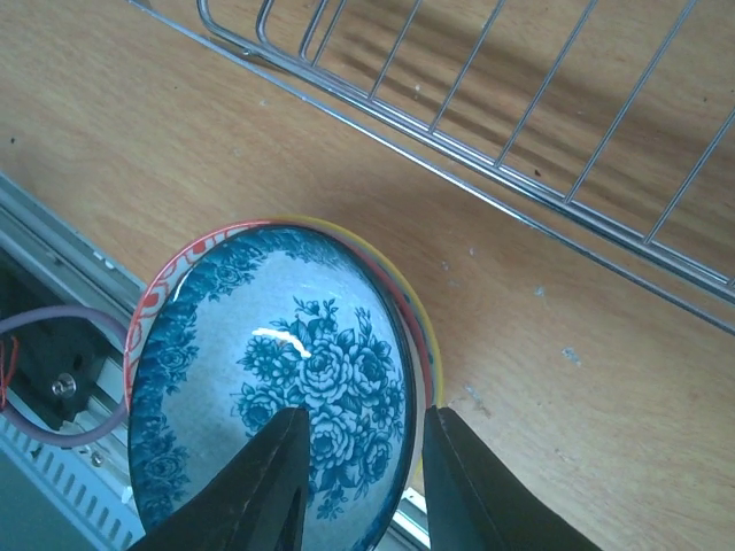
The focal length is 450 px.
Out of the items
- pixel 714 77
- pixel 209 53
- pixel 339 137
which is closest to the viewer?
pixel 714 77

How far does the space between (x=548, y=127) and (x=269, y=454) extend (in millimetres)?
176

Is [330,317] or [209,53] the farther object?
[209,53]

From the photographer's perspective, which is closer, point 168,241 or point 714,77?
point 714,77

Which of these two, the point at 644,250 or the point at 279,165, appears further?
the point at 279,165

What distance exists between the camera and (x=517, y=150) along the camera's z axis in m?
0.195

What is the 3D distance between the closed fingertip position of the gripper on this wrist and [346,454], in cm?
8.6

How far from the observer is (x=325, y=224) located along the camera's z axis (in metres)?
0.152

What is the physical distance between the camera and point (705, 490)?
0.178m

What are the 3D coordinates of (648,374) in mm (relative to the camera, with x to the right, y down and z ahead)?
(116, 42, 182)

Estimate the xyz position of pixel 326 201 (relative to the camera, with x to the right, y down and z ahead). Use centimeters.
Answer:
(-1.9, -3.5, 22.6)

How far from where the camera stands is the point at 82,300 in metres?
0.285

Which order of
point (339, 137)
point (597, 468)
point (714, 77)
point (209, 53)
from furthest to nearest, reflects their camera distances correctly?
point (209, 53), point (339, 137), point (597, 468), point (714, 77)

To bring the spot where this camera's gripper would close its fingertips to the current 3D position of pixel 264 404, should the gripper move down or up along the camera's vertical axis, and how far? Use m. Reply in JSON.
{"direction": "down", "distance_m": 0.023}

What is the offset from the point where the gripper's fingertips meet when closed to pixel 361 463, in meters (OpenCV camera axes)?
(-0.002, 0.038, 0.074)

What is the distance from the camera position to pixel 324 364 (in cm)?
18.7

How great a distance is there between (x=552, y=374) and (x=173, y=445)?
0.159m

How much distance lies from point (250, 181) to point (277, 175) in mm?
16

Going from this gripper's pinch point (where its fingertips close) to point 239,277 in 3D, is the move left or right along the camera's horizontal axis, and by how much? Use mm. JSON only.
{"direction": "left", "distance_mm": 49}

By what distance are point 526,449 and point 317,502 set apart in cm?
9.5

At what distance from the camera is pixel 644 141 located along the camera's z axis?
0.178m

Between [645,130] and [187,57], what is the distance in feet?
0.760

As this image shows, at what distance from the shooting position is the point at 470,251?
204mm

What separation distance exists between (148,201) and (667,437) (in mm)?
286

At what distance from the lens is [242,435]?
0.189 metres

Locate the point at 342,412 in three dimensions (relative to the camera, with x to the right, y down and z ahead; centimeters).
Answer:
(-0.8, 5.6, 17.9)

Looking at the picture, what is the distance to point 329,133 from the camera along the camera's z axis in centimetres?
22.4
